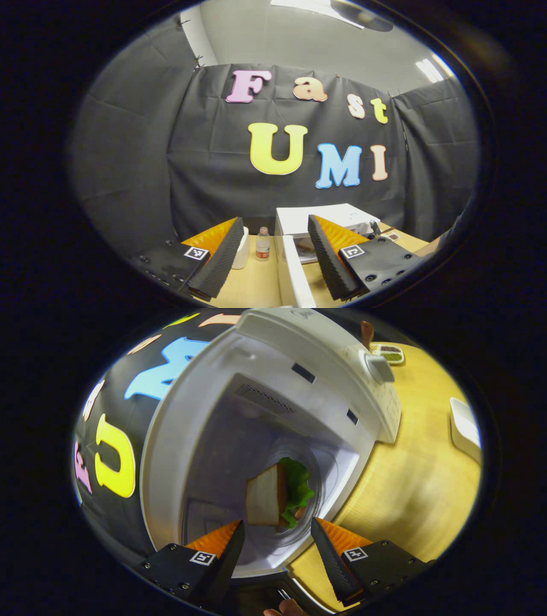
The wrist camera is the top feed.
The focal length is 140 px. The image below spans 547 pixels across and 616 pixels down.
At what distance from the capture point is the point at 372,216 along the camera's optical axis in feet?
1.46

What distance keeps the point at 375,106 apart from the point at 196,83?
1.52m

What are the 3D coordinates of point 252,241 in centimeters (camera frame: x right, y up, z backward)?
(-12.6, -55.7, -65.1)

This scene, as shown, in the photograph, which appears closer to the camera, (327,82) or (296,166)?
(296,166)

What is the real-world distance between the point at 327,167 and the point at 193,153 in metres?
0.82

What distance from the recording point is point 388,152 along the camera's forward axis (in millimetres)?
872

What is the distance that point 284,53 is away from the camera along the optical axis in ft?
5.06

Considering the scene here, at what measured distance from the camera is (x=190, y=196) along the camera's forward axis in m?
0.67

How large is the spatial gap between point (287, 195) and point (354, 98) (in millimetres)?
1000

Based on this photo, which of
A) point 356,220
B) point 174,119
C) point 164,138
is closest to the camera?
point 356,220

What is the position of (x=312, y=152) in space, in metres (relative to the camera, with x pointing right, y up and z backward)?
(0.234, 0.031, -0.811)

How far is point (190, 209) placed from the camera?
65.9 cm

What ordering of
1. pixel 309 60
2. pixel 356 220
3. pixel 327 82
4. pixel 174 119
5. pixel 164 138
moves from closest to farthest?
pixel 356 220, pixel 164 138, pixel 174 119, pixel 327 82, pixel 309 60

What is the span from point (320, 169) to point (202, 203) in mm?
748

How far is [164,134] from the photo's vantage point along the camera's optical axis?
0.59 meters

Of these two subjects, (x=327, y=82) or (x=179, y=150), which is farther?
(x=327, y=82)

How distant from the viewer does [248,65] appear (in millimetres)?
833

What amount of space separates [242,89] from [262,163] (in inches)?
22.73

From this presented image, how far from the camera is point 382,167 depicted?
0.84 m

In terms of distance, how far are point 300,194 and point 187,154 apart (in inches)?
28.46

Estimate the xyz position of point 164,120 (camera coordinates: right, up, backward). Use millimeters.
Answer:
(-629, 240, -578)

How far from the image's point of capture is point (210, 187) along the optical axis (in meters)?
0.70

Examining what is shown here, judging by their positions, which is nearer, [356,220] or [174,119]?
[356,220]
